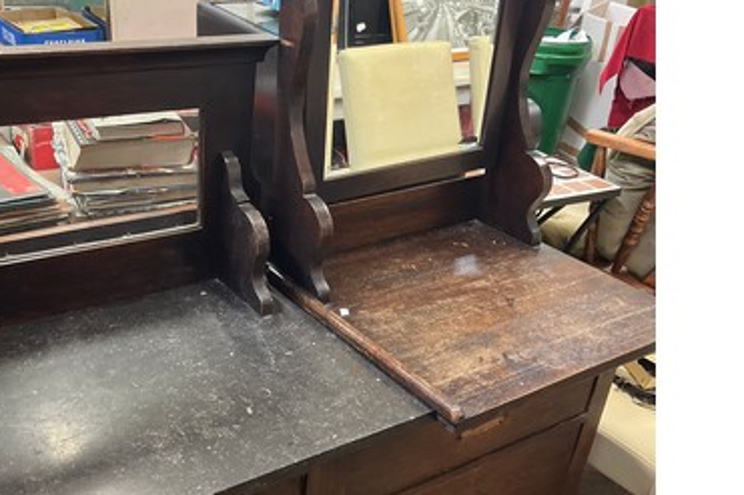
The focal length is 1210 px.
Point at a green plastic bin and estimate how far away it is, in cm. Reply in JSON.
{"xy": [556, 81], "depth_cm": 371.7}
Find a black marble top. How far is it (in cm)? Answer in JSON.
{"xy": [135, 417], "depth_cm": 165.9}
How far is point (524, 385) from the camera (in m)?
1.710
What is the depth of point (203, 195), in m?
1.844
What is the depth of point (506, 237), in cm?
203.8
